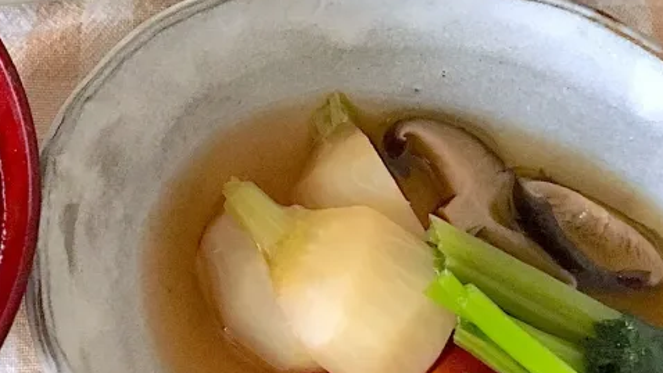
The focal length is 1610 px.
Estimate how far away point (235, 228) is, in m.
0.34
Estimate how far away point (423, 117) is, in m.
0.36
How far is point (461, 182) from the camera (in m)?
0.35
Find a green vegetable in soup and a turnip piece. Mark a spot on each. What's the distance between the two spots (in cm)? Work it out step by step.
Green vegetable in soup: pixel (586, 334), depth ≈ 33.0 cm
Turnip piece: pixel (348, 289), depth ≈ 32.4 cm
Offset in the image plane ≈ 5.0 cm
Depth offset = 33.0 - 32.4 = 0.6 cm
Straight-line distance = √(offset in the image plane² + depth offset²) = √(5.0² + 0.6²) = 5.0 cm
